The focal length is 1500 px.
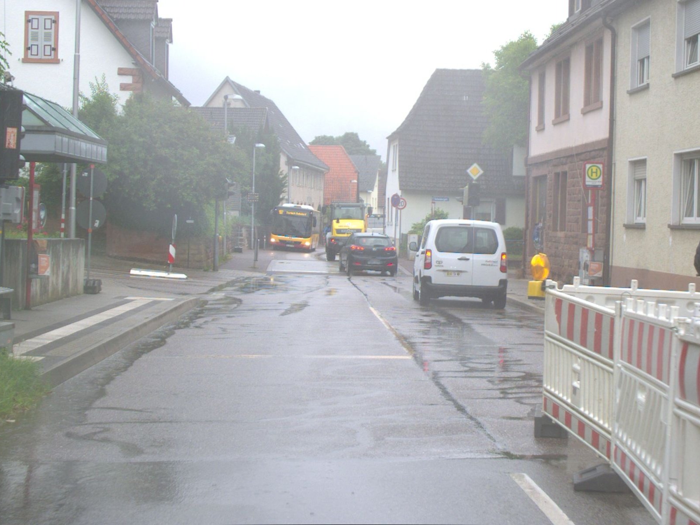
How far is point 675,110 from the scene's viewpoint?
29.6 metres

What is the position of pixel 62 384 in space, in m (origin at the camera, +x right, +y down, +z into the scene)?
(-2.71, 1.15, 14.15)

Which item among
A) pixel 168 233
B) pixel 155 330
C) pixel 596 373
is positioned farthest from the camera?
pixel 168 233

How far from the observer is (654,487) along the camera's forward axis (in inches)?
299

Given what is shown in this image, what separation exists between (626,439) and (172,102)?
126 ft

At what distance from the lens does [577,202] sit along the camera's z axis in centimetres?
4086

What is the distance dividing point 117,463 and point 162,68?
38.9 metres

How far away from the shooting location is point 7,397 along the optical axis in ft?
40.0

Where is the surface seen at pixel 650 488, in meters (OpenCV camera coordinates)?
(1.56, 1.17, 7.82)

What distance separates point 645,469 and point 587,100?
3215 cm

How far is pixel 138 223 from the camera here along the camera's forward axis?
47.2 meters

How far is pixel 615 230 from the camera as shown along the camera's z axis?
3520 centimetres

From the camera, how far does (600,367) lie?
381 inches

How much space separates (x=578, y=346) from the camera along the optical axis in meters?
10.1

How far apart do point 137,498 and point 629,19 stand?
27295 mm

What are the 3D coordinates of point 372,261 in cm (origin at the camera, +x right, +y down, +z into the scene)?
(78, -4, 5069)

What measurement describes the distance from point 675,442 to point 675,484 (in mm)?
316

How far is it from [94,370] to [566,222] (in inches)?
1092

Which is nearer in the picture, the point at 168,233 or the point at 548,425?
the point at 548,425

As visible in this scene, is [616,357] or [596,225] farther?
[596,225]

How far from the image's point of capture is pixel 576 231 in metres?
40.3

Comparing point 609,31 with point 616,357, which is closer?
point 616,357

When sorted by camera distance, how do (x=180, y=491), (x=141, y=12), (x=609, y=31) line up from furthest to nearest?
(x=141, y=12) → (x=609, y=31) → (x=180, y=491)
